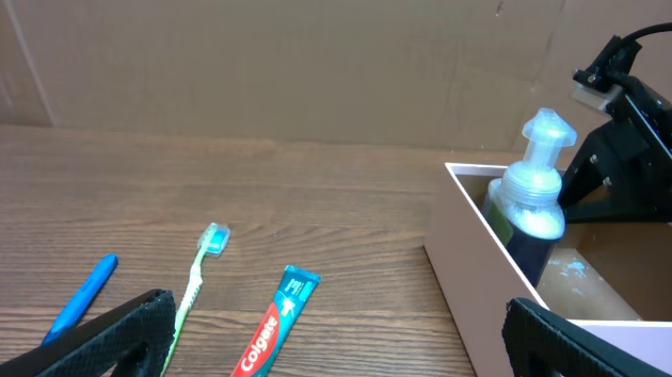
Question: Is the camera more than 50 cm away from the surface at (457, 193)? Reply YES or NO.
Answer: NO

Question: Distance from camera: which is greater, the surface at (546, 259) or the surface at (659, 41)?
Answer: surface at (659, 41)

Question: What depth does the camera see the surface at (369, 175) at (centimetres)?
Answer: 52.2

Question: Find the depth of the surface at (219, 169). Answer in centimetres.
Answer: 50.4

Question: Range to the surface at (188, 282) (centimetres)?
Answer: 31.5

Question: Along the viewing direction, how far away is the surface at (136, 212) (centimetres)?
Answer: 40.1

